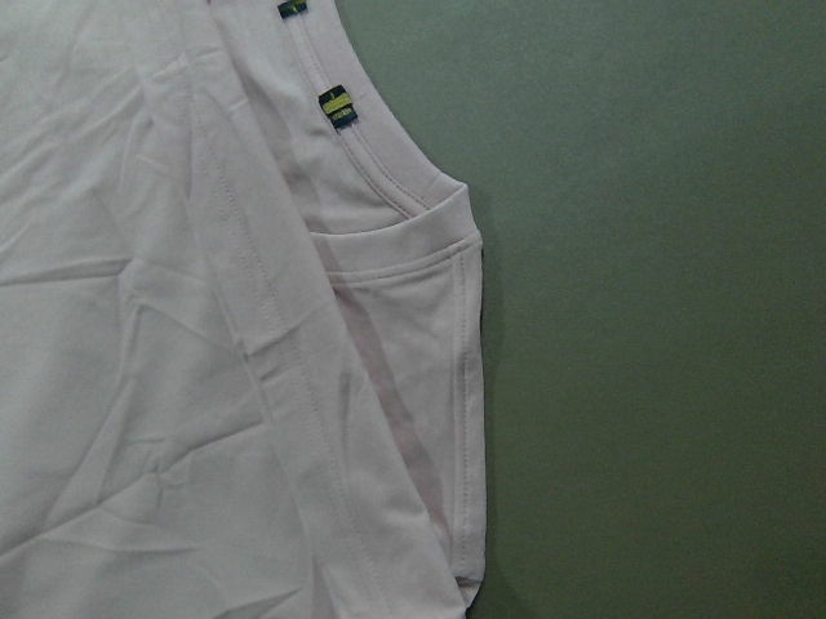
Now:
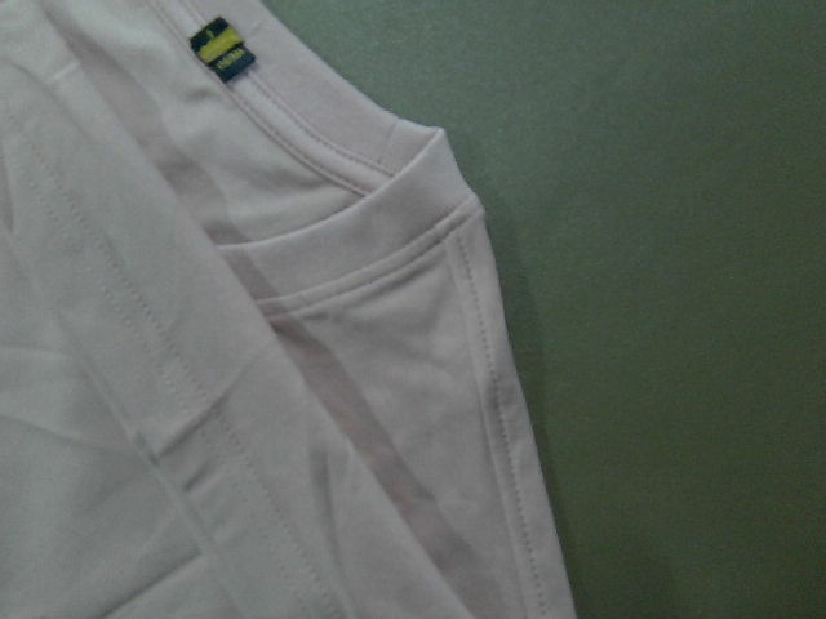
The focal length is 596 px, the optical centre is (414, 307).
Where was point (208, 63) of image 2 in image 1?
[327, 114]
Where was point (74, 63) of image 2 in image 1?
[245, 100]
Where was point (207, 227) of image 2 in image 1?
[306, 219]
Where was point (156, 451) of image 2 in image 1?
[248, 353]
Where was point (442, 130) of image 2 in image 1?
[465, 186]
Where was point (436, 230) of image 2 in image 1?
[449, 249]
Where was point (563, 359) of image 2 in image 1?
[513, 349]
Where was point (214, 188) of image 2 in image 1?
[316, 195]
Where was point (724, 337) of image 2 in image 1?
[622, 357]
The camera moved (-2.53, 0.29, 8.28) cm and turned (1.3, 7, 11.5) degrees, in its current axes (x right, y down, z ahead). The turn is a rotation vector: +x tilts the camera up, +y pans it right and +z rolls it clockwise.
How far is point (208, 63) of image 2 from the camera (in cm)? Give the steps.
In image 1: (327, 114)
Lens distortion: small
Without the rotation = (327, 114) rotated by (-1.3, -7, -11.5) degrees = (216, 152)
Disparity in y = 152 - 63 = 89 px
Pixels from centre = 152 - 307 = -155 px
Depth = (focal length * move down - pixels from centre * move ahead) / disparity = (596 * 0.29 - (-155) * 8.28) / 89 = (172.84 - (-1283.4)) / 89 = 1456.24 / 89 = 16.4 cm
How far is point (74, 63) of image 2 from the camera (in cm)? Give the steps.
In image 1: (245, 100)
Lens distortion: small
Without the rotation = (245, 100) rotated by (-1.3, -7, -11.5) degrees = (126, 152)
Disparity in y = 152 - 63 = 89 px
Pixels from centre = 152 - 307 = -155 px
Depth = (focal length * move down - pixels from centre * move ahead) / disparity = (596 * 0.29 - (-155) * 8.28) / 89 = (172.84 - (-1283.4)) / 89 = 1456.24 / 89 = 16.4 cm
